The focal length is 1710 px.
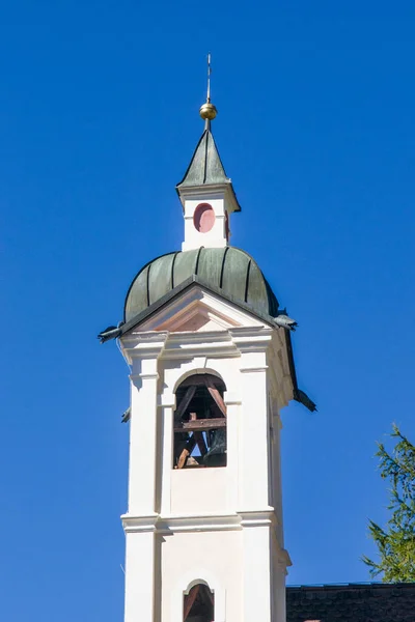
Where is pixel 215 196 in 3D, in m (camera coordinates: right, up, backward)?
(0.13, 1.88, -28.12)

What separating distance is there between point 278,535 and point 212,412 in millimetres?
2172

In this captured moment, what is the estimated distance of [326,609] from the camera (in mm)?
25688

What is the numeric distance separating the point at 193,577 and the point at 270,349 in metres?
3.69

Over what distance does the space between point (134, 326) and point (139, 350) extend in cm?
39

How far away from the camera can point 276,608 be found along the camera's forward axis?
982 inches

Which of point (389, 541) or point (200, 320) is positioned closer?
point (200, 320)

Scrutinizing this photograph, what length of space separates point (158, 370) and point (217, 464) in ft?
5.58

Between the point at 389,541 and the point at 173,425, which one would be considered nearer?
the point at 173,425

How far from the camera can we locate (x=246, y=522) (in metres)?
24.4

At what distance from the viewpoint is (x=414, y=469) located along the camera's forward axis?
3691 cm

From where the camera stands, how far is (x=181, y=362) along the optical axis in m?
25.9

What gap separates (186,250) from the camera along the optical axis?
27406 mm

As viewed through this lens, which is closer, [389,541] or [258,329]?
[258,329]

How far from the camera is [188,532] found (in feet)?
80.8

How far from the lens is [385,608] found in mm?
25516

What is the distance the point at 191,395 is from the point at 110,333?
5.08ft

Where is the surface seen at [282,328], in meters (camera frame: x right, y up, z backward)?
(1.14, -0.26, -25.88)

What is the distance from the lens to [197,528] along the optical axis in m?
24.6

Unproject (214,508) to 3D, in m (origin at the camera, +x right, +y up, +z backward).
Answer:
(0.10, -2.85, -24.72)

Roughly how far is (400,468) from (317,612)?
1175cm
